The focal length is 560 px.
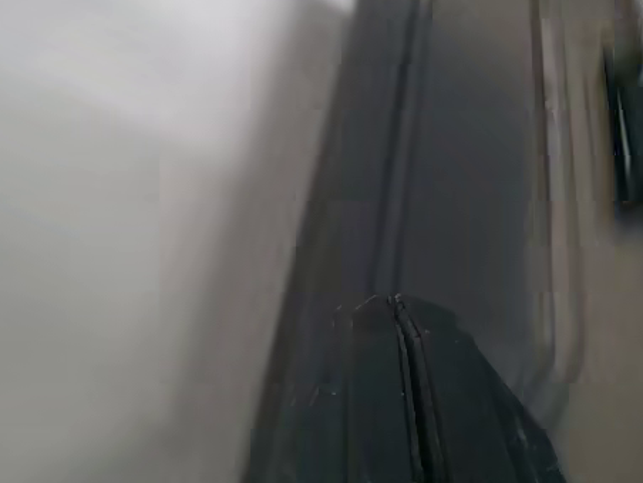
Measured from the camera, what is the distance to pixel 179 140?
15.3 centimetres

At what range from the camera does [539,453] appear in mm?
61

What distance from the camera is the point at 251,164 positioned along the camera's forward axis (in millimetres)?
156

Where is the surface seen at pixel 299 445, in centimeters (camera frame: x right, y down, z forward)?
(-0.2, 2.3, 6.1)

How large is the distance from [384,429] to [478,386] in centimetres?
1.4

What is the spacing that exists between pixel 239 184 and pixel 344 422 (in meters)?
0.099

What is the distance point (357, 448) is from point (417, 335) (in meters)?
0.020

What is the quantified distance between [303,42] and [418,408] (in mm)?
147

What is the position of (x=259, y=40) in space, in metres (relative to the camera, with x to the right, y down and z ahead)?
(-0.019, -0.063, 0.179)

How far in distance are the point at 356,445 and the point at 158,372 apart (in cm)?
7.4

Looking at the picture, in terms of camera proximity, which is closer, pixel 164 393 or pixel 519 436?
pixel 519 436

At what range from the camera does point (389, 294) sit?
12.5 centimetres

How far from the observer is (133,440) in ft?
0.371

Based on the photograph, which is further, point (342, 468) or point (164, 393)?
point (164, 393)

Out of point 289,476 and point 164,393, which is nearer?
point 289,476

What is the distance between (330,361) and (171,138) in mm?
100

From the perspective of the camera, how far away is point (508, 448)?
60 mm

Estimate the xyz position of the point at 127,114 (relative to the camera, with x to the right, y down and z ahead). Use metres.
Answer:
(-0.051, -0.033, 0.150)

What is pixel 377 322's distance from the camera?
7.9 centimetres

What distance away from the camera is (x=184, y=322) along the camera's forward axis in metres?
0.129

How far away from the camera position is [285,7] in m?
0.189
